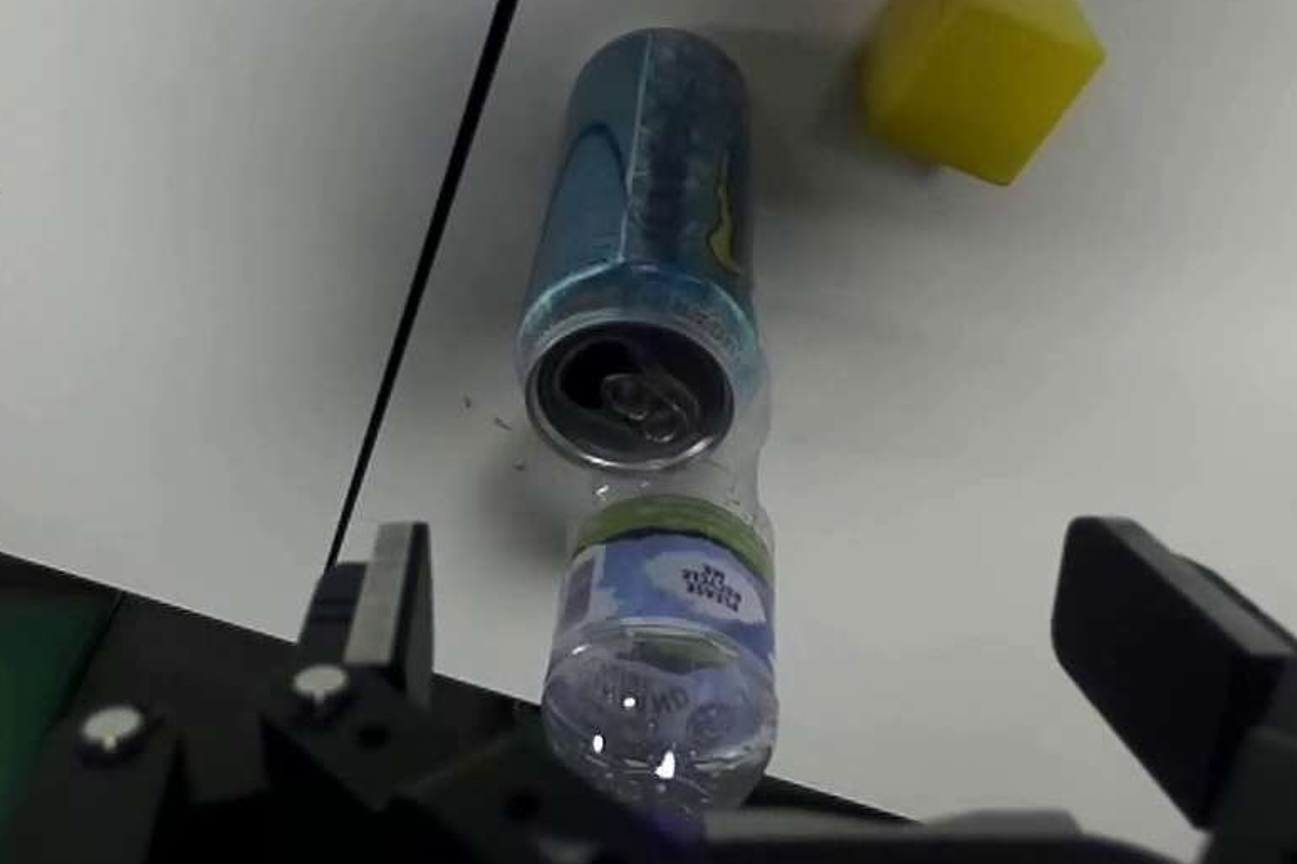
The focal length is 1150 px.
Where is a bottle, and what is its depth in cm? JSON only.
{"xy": [655, 697], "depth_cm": 34.6}
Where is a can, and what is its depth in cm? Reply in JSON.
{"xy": [640, 353], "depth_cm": 28.9}
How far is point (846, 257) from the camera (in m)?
0.451
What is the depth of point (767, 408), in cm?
47.5
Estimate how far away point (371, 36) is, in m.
0.418
